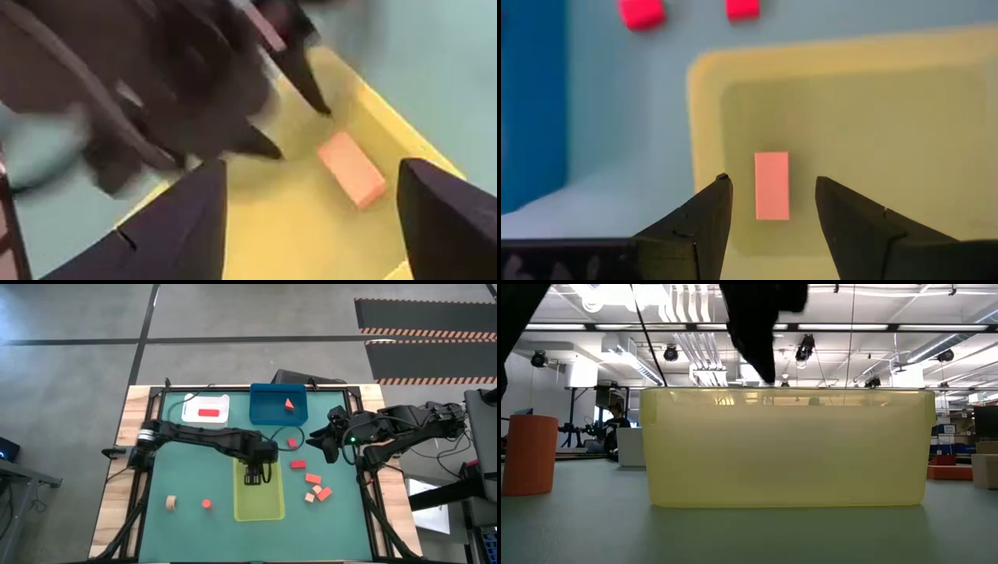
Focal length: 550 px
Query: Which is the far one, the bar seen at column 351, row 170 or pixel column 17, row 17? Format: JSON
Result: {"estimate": "bar seen at column 351, row 170"}
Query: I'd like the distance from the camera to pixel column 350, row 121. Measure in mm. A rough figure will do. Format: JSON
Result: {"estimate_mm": 484}
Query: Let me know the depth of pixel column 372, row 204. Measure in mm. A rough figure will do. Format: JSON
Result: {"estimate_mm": 451}
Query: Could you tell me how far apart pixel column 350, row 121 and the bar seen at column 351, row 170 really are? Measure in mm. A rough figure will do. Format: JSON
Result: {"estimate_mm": 53}
